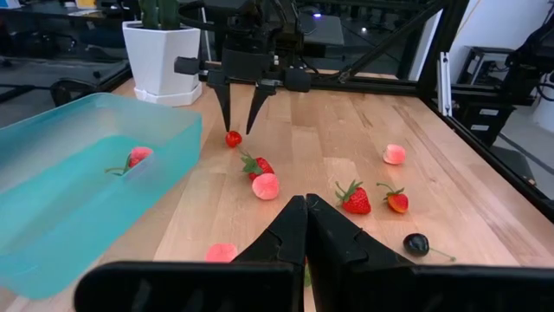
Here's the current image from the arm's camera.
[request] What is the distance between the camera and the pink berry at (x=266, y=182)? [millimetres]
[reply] ~343 millimetres
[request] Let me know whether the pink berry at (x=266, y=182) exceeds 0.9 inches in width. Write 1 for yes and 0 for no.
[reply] 1
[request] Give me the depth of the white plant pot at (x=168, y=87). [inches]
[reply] ~20.9 inches
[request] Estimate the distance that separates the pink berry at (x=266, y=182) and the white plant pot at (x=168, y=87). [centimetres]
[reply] ~31.7 centimetres
